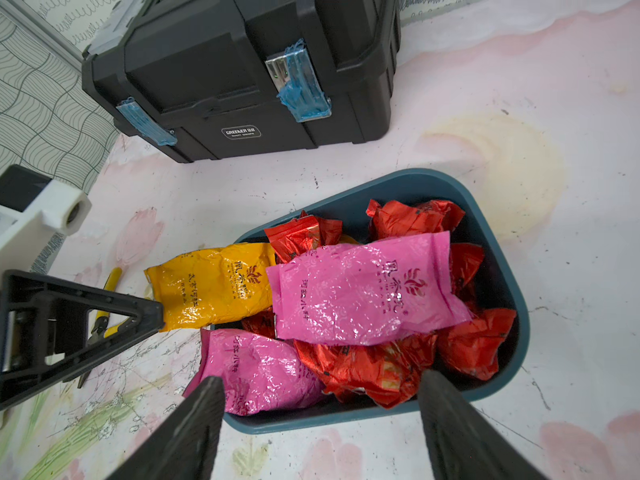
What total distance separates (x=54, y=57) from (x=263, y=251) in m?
0.740

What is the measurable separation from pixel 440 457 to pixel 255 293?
189mm

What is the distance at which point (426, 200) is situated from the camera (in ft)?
0.798

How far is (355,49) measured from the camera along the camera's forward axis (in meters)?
0.236

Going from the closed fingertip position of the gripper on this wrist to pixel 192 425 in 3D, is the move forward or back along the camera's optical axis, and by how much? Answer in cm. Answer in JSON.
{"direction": "back", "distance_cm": 2.1}

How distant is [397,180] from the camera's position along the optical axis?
237 mm

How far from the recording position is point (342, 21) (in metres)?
0.217

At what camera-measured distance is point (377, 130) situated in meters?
0.323

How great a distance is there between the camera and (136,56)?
30.1 cm

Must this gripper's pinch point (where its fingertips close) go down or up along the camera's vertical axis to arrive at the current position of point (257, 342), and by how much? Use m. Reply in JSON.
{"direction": "down", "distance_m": 0.030}

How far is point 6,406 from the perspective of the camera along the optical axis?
0.134 m

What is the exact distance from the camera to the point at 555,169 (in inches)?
9.80

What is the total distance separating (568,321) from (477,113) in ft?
0.701

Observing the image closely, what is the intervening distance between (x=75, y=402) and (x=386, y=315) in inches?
18.42

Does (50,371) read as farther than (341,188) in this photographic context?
No

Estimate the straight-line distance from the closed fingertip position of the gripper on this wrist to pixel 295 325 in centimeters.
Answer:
9.9

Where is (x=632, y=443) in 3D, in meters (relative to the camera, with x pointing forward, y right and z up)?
(0.173, 0.198, -0.120)

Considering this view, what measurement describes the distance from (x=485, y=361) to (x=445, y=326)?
2.6cm

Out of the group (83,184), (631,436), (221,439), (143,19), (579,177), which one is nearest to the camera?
(631,436)

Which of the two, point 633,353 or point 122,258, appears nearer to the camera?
point 633,353

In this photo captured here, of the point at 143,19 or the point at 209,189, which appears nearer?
the point at 143,19

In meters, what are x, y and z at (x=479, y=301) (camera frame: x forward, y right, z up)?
(0.219, 0.129, -0.046)

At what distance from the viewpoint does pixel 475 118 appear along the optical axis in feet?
0.986

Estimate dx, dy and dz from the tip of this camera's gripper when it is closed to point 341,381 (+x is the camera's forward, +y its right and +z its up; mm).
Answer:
(88, 15, -40)

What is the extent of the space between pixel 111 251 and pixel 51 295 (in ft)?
1.303

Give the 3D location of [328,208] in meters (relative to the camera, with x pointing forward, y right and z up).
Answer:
(0.259, 0.008, 0.029)

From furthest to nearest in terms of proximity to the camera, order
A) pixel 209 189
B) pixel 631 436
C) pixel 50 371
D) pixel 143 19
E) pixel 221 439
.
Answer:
pixel 209 189
pixel 143 19
pixel 221 439
pixel 631 436
pixel 50 371
